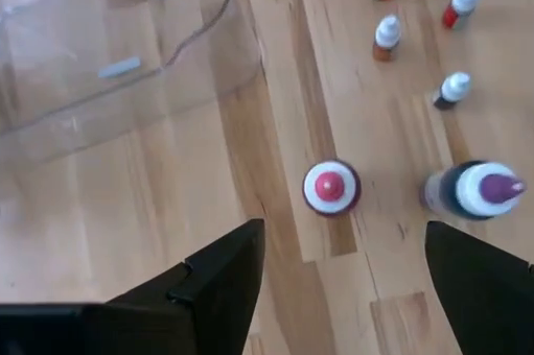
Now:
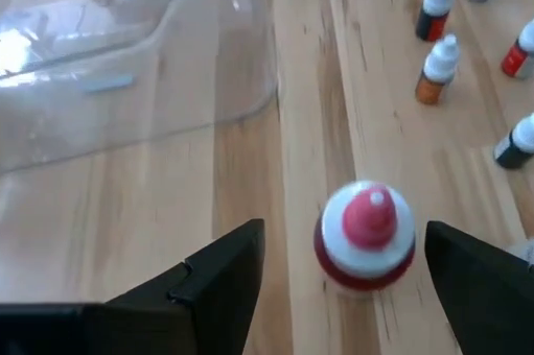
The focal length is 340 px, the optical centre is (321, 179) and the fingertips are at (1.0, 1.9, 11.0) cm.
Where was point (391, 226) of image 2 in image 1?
[342, 192]
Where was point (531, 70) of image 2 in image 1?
[465, 22]
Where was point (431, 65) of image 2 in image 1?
[379, 37]
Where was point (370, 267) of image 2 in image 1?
[333, 208]
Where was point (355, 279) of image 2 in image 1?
[327, 213]
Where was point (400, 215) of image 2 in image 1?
[346, 181]
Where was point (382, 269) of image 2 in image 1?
[341, 207]
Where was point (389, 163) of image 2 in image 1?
[354, 113]
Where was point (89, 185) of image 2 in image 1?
[133, 156]
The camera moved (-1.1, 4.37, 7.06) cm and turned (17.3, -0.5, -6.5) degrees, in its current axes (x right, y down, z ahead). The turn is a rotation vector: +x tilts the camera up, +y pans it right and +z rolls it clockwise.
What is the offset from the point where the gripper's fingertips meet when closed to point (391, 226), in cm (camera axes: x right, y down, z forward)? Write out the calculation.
In image 1: (342, 192)
Lens distortion: small
With the camera's turn undone = (342, 192) rotated by (-17.3, 0.5, 6.5) degrees = (339, 302)
Shift in y = 302 − 226 = 76 px
Pixels from centre = 302 − 179 = 123 px
Depth = (focal length × move down − pixels from centre × move ahead) / shift = (340 × 4.37 − 123 × 7.06) / 76 = (1485.8 − 868.38) / 76 = 617.42 / 76 = 8.1 cm
Right of the camera = (x − centre x) × depth / focal length = (391 − 321) × 8.1 / 340 = 1.7 cm
Down from the camera = (y − centre y) × depth / focal length = (226 − 179) × 8.1 / 340 = 1.1 cm
Offset = (right, down, depth) − fingertips = (1.7, 1.1, 8.1) − (1.0, 1.9, 11.0) = (0.7, -0.8, -2.9) cm
Between the fingers? maybe
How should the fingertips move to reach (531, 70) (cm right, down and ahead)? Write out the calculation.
In image 1: (465, 22)
Lens distortion: small
With the camera's turn undone = (465, 22) rotated by (-17.3, 0.5, 6.5) degrees = (467, 149)
Shift in y = 149 − 70 = 79 px
Pixels from centre = 149 − 179 = -30 px
Depth = (focal length × move down − pixels from centre × move ahead) / shift = (340 × 4.37 − (-30) × 7.06) / 79 = (1485.8 − (-211.8)) / 79 = 1697.6 / 79 = 21.5 cm
Right of the camera ≈ 13.5 cm
Down from the camera ≈ -7.0 cm
Offset = (right, down, depth) − fingertips = (13.5, -7.0, 21.5) − (1.0, 1.9, 11.0) = (12.5, -8.9, 10.5) cm
Between the fingers? no
